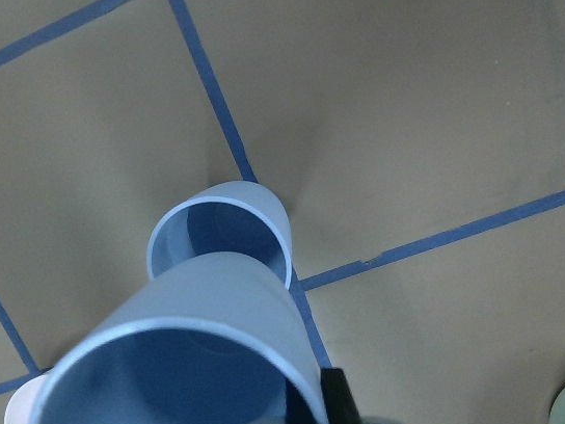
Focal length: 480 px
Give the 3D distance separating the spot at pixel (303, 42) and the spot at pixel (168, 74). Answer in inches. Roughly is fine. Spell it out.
four inches
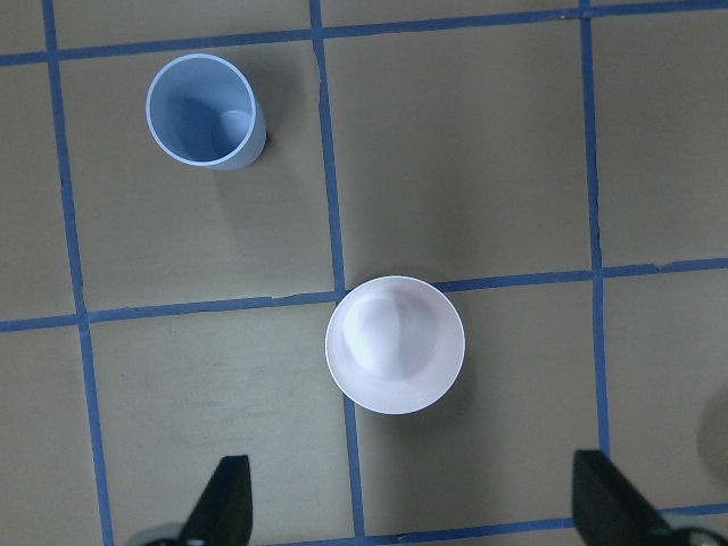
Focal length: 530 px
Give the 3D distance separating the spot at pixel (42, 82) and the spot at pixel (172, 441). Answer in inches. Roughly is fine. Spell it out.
fourteen inches
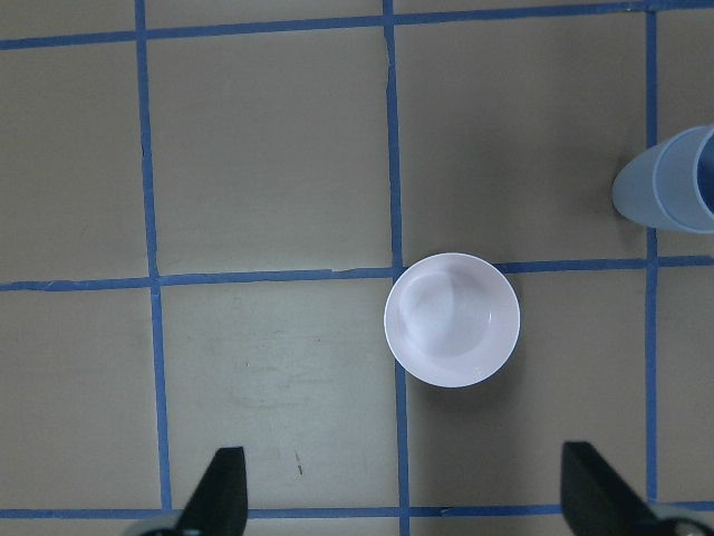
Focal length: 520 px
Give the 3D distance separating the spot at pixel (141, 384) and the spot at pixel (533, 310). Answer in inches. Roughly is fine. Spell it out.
sixteen inches
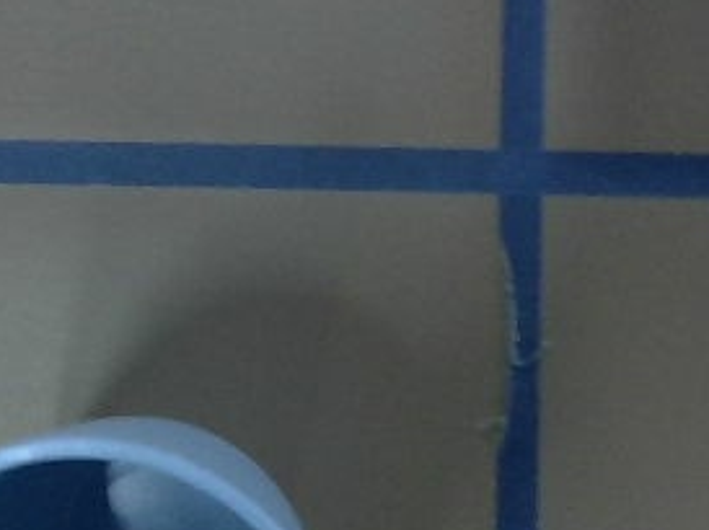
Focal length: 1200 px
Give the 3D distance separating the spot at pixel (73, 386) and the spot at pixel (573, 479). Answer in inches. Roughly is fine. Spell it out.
four inches
